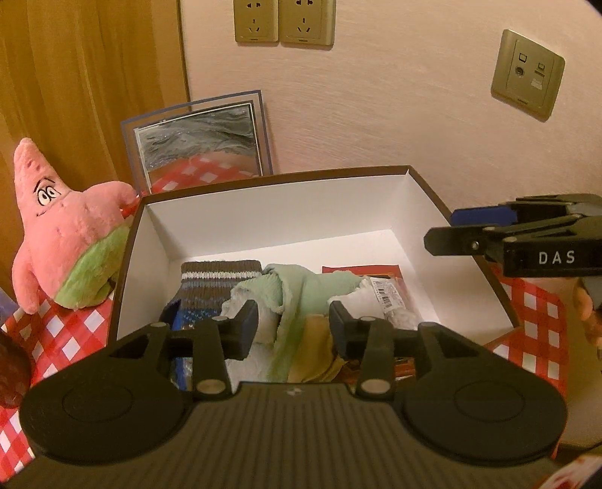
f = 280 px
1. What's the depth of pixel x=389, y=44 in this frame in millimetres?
273 millimetres
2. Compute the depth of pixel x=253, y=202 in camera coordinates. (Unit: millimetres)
332 millimetres
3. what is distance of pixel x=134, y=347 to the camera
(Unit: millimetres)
76 millimetres
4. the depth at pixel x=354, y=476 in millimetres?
34 millimetres
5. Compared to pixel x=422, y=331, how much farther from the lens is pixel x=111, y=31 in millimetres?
191 millimetres
